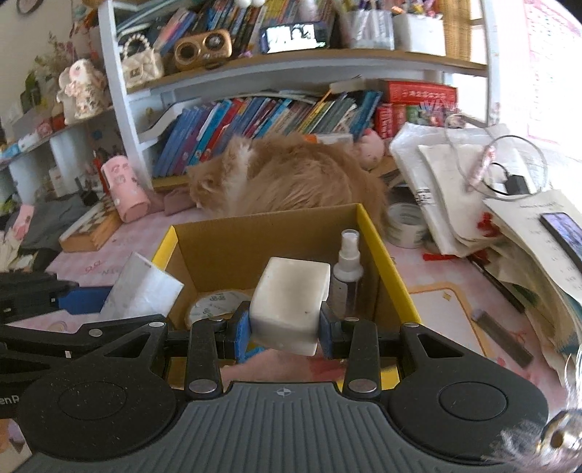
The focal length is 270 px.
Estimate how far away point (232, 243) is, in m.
0.34
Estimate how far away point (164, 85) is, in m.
0.62
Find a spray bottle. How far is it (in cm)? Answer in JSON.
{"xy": [348, 271], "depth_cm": 27.8}
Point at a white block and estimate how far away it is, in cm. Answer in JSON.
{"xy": [291, 289], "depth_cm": 13.7}
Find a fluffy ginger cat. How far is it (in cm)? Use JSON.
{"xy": [277, 173], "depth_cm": 44.1}
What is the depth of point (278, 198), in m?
0.42
